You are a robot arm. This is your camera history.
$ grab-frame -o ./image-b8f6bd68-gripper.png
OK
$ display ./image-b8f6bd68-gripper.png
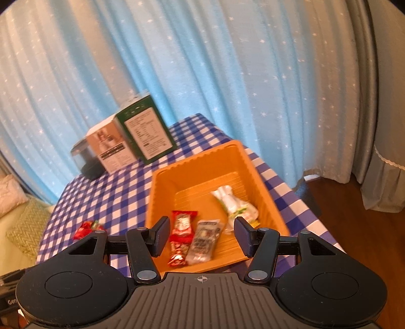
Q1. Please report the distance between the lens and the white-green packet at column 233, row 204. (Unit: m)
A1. about 0.33 meters

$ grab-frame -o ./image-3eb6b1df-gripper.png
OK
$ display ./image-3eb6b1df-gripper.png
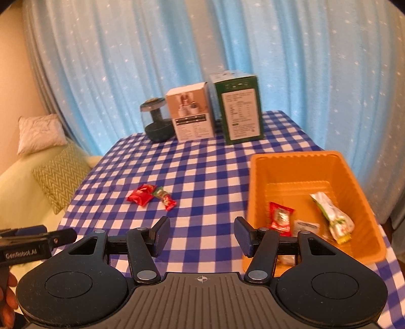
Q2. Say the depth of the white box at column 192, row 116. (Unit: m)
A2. about 0.62 meters

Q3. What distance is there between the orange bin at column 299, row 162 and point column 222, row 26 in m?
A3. about 0.67 meters

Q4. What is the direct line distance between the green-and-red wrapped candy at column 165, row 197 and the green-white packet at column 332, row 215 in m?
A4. about 0.35 meters

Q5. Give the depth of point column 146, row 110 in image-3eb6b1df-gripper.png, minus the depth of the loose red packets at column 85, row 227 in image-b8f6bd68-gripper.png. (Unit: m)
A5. 0.20 meters

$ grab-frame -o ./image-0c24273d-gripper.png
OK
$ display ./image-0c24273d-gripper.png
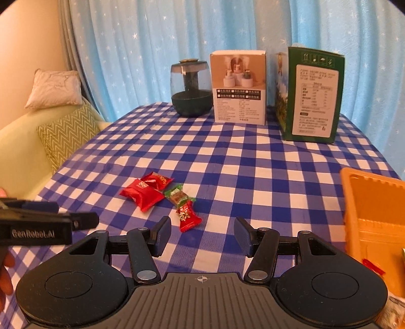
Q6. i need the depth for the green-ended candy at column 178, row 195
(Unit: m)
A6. about 0.27 meters

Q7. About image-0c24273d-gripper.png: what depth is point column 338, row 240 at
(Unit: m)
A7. about 0.19 meters

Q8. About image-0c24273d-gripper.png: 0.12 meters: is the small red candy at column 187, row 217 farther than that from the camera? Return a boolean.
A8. true

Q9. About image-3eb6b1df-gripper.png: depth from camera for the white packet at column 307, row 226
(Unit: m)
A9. about 0.28 meters

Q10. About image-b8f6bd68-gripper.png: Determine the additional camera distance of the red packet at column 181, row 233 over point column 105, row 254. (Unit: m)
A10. about 0.26 meters

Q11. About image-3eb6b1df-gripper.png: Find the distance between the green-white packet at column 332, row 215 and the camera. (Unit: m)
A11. about 0.27 meters

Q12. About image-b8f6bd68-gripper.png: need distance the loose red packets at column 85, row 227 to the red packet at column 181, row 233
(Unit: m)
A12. about 0.34 meters

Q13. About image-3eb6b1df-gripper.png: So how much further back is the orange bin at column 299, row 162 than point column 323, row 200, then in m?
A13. about 0.07 meters

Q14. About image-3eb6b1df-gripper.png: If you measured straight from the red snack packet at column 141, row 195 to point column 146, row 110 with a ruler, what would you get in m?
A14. about 0.37 meters

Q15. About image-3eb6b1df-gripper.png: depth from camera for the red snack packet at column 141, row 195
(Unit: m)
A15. about 0.45 meters

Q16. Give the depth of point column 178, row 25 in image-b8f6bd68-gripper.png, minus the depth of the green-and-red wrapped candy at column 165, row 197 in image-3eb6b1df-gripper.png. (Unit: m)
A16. 0.20 meters

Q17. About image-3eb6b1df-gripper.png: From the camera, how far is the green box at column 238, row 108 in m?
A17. about 0.52 meters

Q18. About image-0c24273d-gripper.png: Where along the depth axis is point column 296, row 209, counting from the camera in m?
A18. about 0.24 meters

